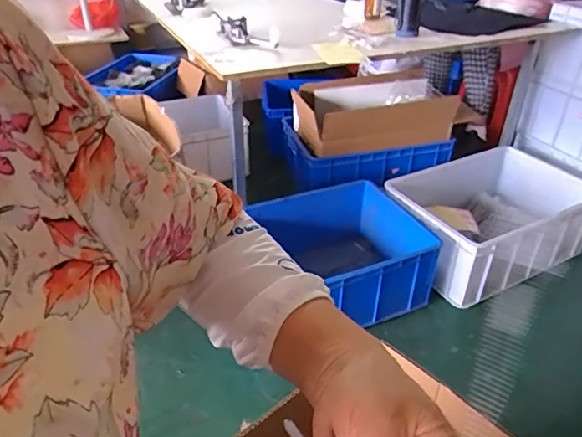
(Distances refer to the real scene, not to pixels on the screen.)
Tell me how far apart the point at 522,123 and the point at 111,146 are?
1.848 meters

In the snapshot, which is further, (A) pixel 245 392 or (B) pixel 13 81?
(A) pixel 245 392

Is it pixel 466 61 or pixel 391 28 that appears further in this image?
pixel 466 61

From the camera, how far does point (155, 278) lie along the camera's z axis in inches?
12.10

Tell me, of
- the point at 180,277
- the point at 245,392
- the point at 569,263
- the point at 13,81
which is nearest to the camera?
the point at 13,81

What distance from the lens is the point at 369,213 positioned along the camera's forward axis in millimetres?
1612

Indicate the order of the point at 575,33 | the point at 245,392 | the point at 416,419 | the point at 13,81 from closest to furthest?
1. the point at 13,81
2. the point at 416,419
3. the point at 245,392
4. the point at 575,33

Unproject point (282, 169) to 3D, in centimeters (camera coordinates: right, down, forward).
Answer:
(-3.8, -21.7, 213.4)

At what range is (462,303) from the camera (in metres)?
1.437

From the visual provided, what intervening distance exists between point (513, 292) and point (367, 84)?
2.976 ft

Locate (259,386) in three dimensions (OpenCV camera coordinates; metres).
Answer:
(-0.078, 0.421, 1.210)

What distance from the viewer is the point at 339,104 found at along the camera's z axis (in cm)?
178.1

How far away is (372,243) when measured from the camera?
62.62 inches

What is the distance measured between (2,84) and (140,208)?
4.16 inches

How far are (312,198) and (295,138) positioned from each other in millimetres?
302

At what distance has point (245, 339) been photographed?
0.319 m

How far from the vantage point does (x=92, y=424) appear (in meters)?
0.182

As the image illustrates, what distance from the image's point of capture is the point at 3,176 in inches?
6.83

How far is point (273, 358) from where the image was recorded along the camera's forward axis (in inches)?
12.13

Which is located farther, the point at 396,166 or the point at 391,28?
the point at 396,166

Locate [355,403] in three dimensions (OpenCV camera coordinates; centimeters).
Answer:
(3.0, 8.6, 22.5)

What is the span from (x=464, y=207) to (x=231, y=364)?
1.053 m

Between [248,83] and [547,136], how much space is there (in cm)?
137.6
